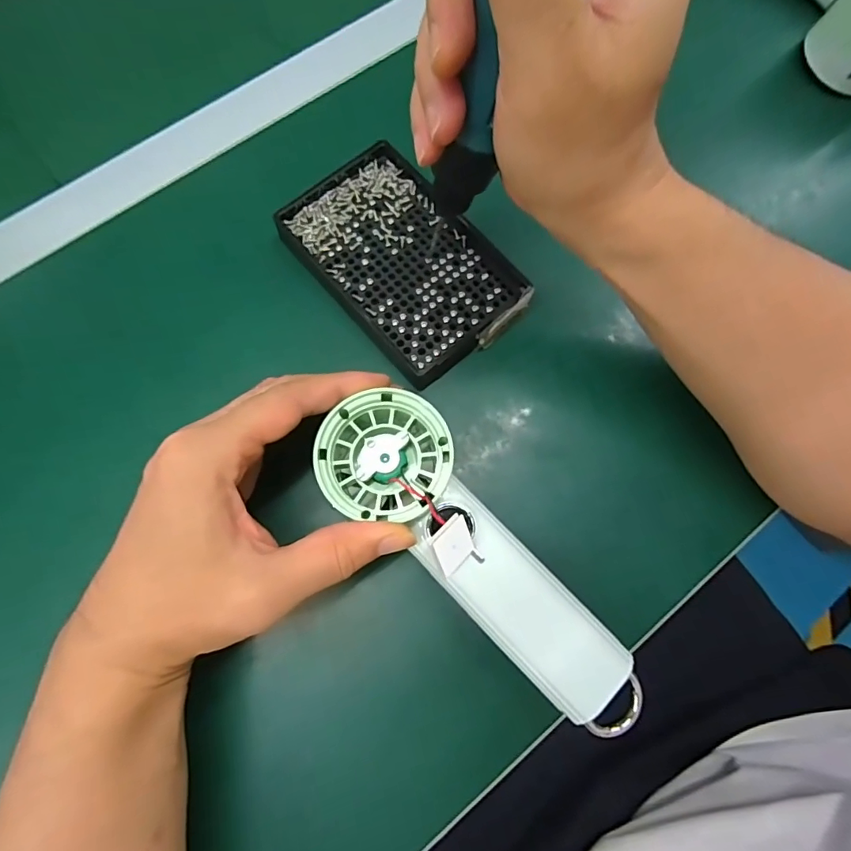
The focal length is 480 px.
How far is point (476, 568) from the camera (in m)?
0.203
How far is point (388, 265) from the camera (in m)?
0.284
